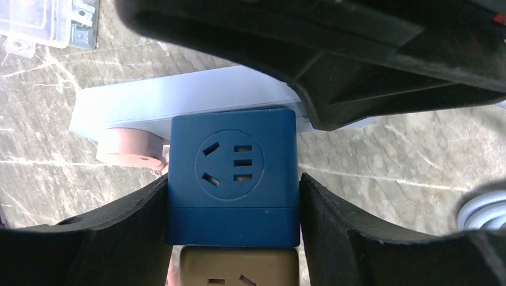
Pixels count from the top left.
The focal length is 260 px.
[request] After rotating the frame by 180°, which direction from the dark blue cube at (233, 210), right or left, would you look to find the pink round socket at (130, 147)?
[reply] right
[request] From the camera's view, a person staring at the pink round socket hears 'look at the dark blue cube at (233, 210)'. Which way do they turn, right or left?
[reply] right
[request] Sliding a ruler held flat across the picture from its bottom edge upward, which of the pink round socket or the dark blue cube at (233, 210) does the ruler reach first?
[reply] the dark blue cube
[request] Moving your eyes downward from the top of the picture, which do you hit first: the dark blue cube at (233, 210) or the pink round socket?
[reply] the pink round socket
